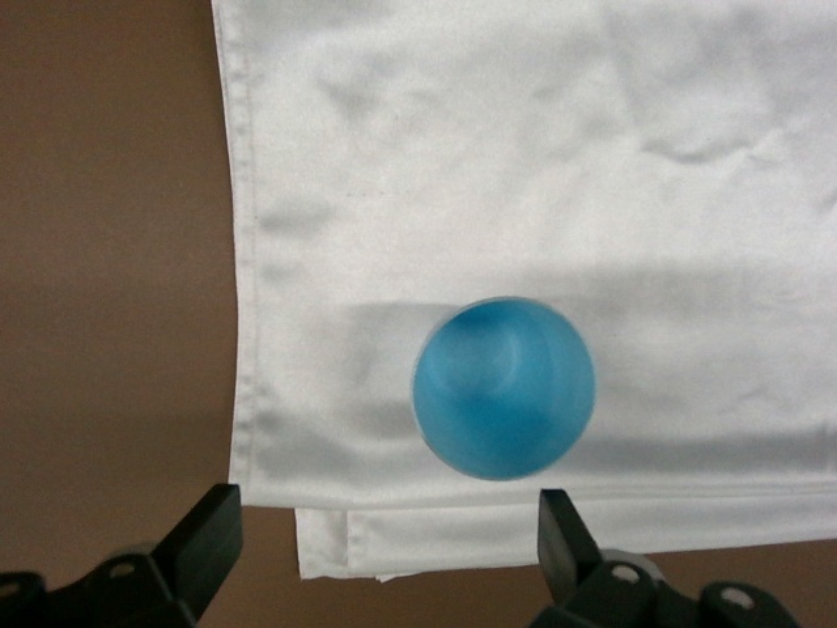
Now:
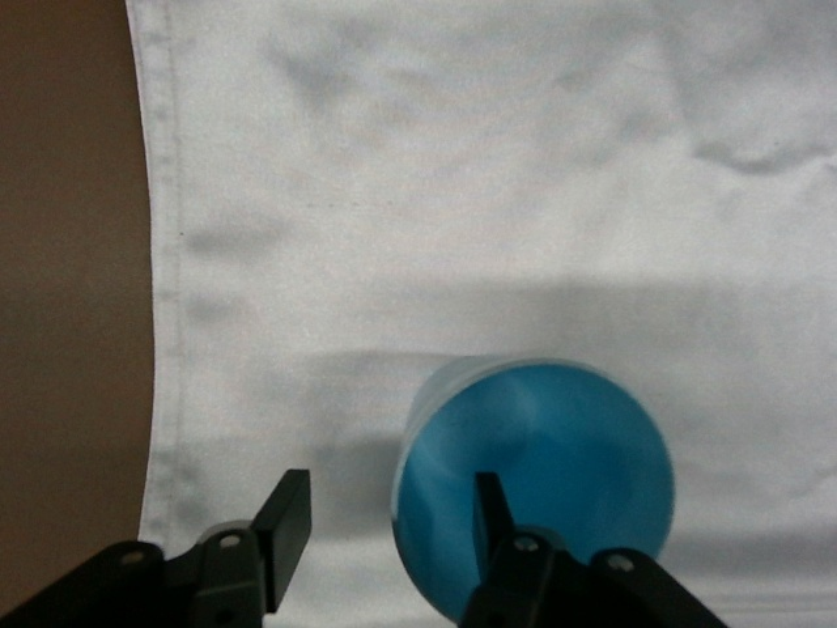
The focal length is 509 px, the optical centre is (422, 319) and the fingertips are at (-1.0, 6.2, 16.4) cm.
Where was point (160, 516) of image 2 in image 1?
[246, 419]
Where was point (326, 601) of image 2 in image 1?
[365, 482]
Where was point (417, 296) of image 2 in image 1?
[429, 261]
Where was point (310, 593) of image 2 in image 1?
[353, 477]
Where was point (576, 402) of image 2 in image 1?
[543, 336]
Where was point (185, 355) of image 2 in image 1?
[259, 306]
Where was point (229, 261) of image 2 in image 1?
[291, 236]
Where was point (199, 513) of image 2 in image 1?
[272, 419]
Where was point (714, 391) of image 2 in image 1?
[658, 333]
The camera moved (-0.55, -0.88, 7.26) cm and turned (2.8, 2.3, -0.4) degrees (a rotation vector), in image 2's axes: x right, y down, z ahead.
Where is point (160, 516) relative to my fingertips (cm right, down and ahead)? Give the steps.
Same point in image 1: (246, 419)
Lens distortion: small
With the camera's turn undone = (246, 419) rotated by (-2.8, -2.3, 0.4) degrees = (220, 445)
Disparity in y = 445 − 516 = -71 px
Pixels from centre = 445 − 319 = 126 px
Depth = (focal length × move down − pixels from centre × move ahead) / disparity = (509 × (-0.88) − 126 × 7.26) / (-71) = (-447.92 − 914.76) / (-71) = -1362.68 / (-71) = 19.2 cm
Right of the camera = (x − centre x) × depth / focal length = (160 − 422) × 19.2 / 509 = -9.9 cm
Down from the camera = (y − centre y) × depth / focal length = (516 − 319) × 19.2 / 509 = 7.4 cm
Offset = (right, down, depth) − fingertips = (-9.9, 7.4, 19.2) − (-1.0, 6.2, 16.4) = (-8.9, 1.2, 2.8) cm
Between the fingers? no
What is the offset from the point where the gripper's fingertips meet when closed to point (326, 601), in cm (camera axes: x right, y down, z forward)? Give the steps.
Same point in image 1: (365, 482)
Lens distortion: small
With the camera's turn undone = (365, 482) rotated by (-2.8, -2.3, 0.4) degrees = (342, 510)
Disparity in y = 510 − 601 = -91 px
Pixels from centre = 510 − 319 = 191 px
Depth = (focal length × move down − pixels from centre × move ahead) / disparity = (509 × (-0.88) − 191 × 7.26) / (-91) = (-447.92 − 1386.66) / (-91) = -1834.58 / (-91) = 20.2 cm
Right of the camera = (x − centre x) × depth / focal length = (326 − 422) × 20.2 / 509 = -3.8 cm
Down from the camera = (y − centre y) × depth / focal length = (601 − 319) × 20.2 / 509 = 11.2 cm
Offset = (right, down, depth) − fingertips = (-3.8, 11.2, 20.2) − (-1.0, 6.2, 16.4) = (-2.8, 5.0, 3.8) cm
Between the fingers? no
